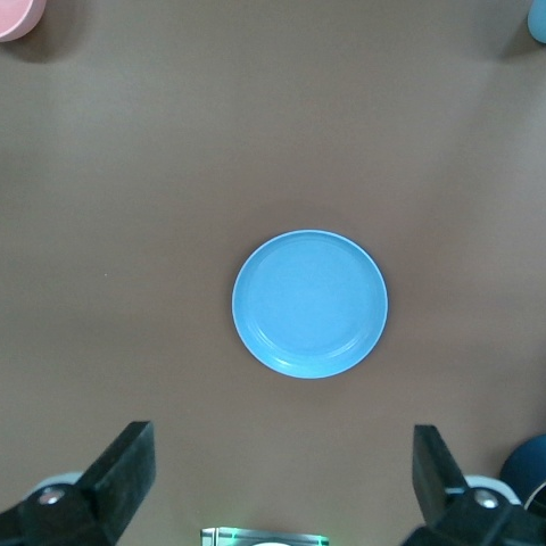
> Please find the distance between the blue plate at (309, 295) and the gripper's fingertips. I need it in cm.
41.7
